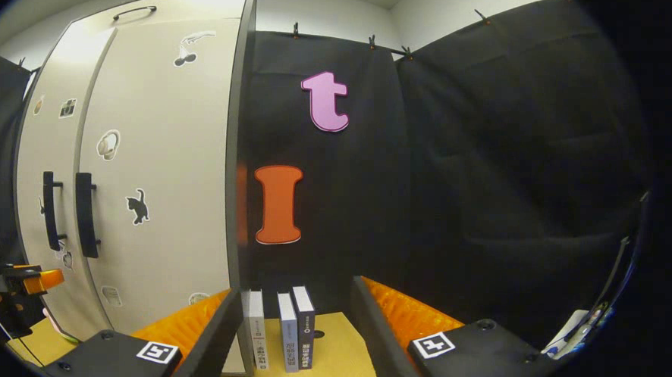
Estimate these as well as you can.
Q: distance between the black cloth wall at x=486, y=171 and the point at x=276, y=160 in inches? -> 31.5 in
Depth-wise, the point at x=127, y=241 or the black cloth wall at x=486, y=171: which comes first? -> the point at x=127, y=241
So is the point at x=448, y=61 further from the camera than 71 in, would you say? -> no
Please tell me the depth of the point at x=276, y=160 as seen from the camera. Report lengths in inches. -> 34.6 in
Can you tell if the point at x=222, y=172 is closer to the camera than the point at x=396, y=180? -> yes
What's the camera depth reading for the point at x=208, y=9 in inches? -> 13.1 in
